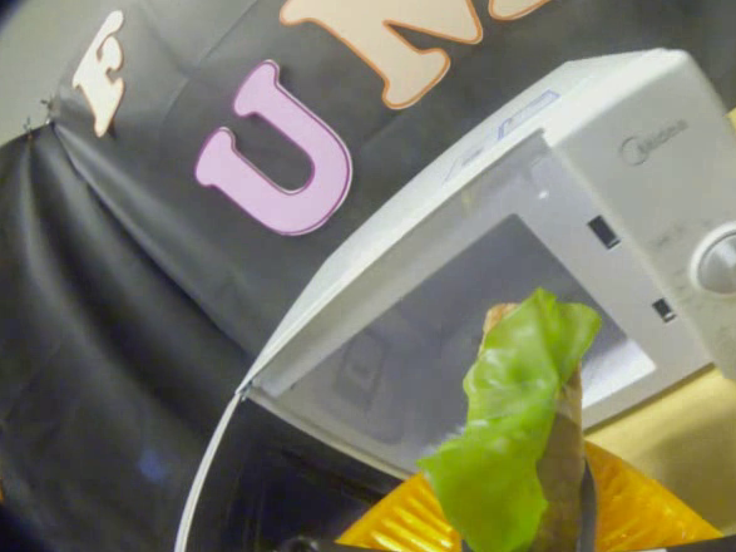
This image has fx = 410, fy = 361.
Of the spot at pixel (576, 35) and the microwave located at (672, 193), the camera is farther from the spot at pixel (576, 35).
Looking at the spot at pixel (677, 271) and the spot at pixel (218, 256), the one further back is the spot at pixel (218, 256).
The scene depth at the spot at pixel (497, 42) is 49.0cm.
The segment joining the microwave located at (672, 193) and the spot at pixel (230, 235) has a length of 81.6cm.
